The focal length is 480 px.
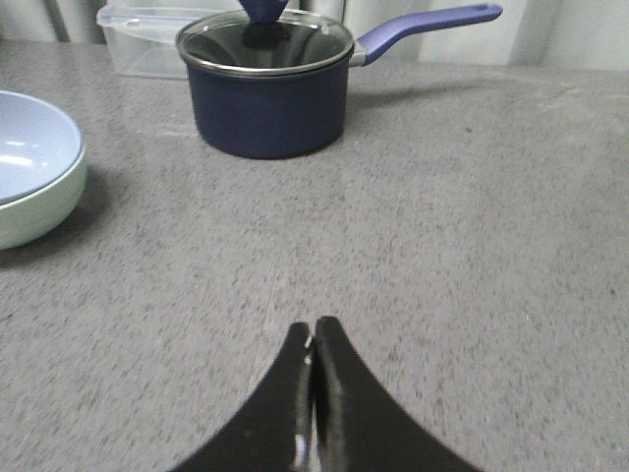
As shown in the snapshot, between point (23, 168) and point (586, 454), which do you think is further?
point (23, 168)

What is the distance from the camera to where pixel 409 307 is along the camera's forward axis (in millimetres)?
324

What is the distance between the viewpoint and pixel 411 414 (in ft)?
0.869

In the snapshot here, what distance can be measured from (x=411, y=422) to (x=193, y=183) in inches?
15.28

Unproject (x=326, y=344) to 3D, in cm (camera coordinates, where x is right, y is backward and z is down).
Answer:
(0.3, -9.9, 2.4)

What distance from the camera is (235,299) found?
12.93 inches

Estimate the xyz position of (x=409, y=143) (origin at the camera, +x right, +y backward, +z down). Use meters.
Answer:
(0.100, -0.495, -0.083)

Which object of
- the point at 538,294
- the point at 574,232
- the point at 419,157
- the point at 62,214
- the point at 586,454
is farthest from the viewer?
the point at 419,157

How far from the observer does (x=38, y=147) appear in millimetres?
400

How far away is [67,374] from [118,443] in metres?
0.059

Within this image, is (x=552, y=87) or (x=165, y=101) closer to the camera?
(x=165, y=101)

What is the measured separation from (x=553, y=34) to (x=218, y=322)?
1.930 ft

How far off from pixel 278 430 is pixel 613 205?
0.436 meters

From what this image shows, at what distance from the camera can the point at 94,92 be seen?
580 millimetres

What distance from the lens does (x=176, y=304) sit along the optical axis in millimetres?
325

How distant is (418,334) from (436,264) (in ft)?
0.226

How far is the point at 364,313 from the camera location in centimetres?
32.0

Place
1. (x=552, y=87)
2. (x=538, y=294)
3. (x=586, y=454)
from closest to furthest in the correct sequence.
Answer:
(x=586, y=454)
(x=538, y=294)
(x=552, y=87)

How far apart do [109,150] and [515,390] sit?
1.339ft

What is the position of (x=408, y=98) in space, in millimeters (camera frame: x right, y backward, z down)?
(115, -576, -149)

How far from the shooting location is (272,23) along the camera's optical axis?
458 millimetres

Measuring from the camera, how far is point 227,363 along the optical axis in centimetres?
28.9

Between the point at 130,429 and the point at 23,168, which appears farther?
the point at 23,168
